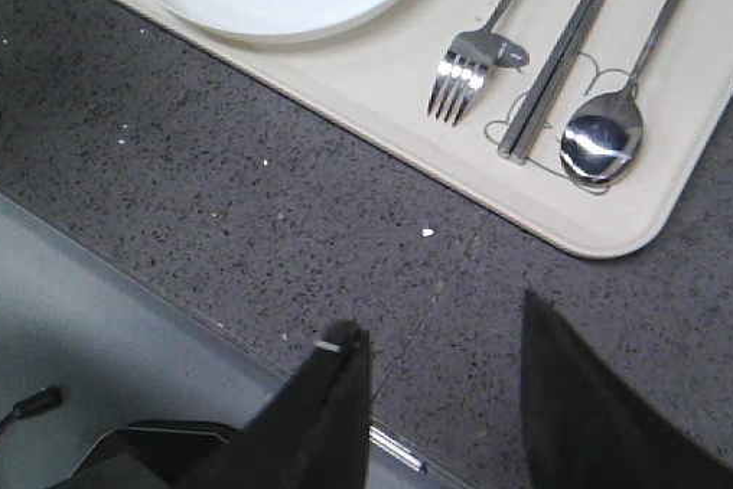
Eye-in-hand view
In the gripper's forward direction, the gap from the tips to the thin shiny fork at x=476, y=51 measures twenty-six centimetres.
To bring the tool in line with the thin shiny fork at x=476, y=51, nudge it right.
